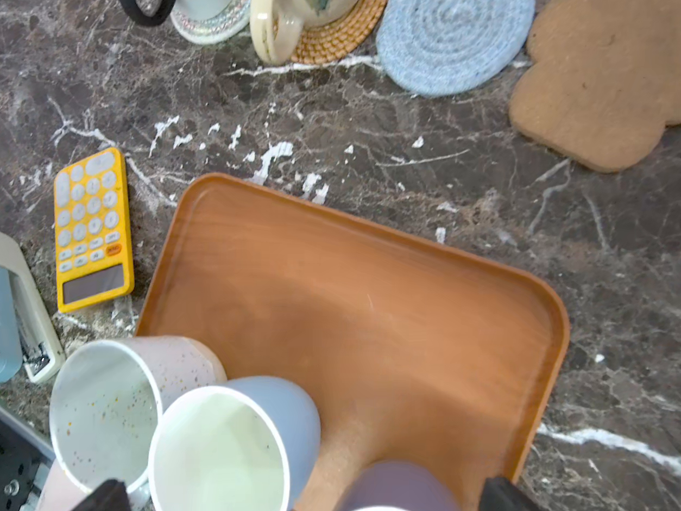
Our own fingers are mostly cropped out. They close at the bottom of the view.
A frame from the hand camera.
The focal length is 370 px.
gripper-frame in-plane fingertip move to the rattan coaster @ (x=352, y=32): 0.045 m right / 0.129 m up
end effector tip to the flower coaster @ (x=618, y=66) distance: 0.309 m
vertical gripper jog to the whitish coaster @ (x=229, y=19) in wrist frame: 0.143 m up
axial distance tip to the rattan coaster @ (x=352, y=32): 0.288 m
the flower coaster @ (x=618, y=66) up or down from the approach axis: up
